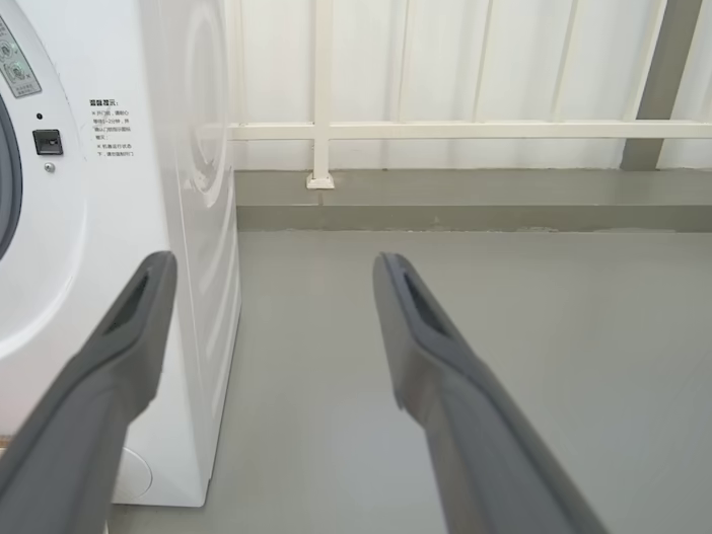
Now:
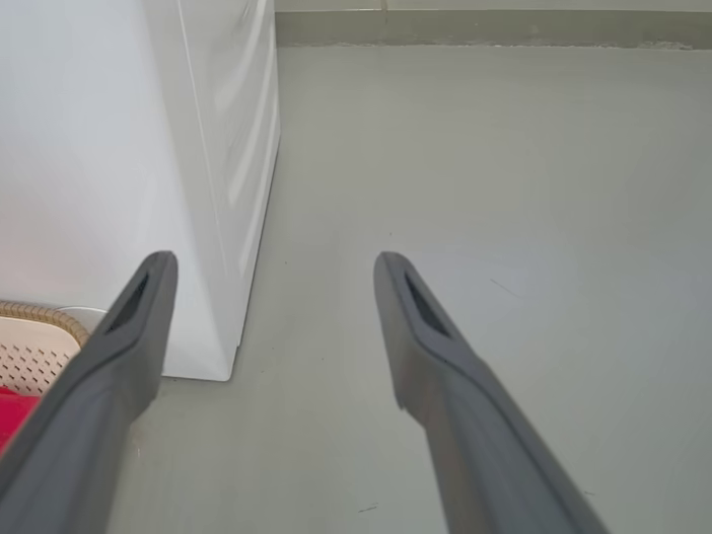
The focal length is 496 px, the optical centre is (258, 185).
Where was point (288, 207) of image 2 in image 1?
[248, 366]
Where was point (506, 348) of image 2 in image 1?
[417, 474]
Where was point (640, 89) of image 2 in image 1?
[518, 266]
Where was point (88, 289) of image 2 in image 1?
hidden
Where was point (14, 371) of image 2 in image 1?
hidden
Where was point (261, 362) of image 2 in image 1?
[226, 494]
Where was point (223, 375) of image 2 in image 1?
[198, 501]
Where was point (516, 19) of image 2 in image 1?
[423, 212]
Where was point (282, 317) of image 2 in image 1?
[243, 457]
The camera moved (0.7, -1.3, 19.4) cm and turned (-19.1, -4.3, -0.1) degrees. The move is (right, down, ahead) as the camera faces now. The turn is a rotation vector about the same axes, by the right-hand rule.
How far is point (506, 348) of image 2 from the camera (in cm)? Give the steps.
Same point in image 1: (417, 474)
Lens distortion: small
Corrected for the turn = (417, 474) rotated by (19.1, 4.3, 0.1) degrees = (437, 287)
Parallax in x = 437 - 506 = -69 px
Pixels from centre = 437 - 258 = 179 px
Depth = (focal length * move right - pixels from centre * move ahead) / parallax = (496 * 0.7 - 179 * 19.4) / (-69) = (347.2 - 3472.6) / (-69) = -3125.4 / (-69) = 45.3 cm
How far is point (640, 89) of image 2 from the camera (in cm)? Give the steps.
Same point in image 1: (518, 266)
Lens distortion: too large to triangulate
Depth by eye ~ 72.8 cm
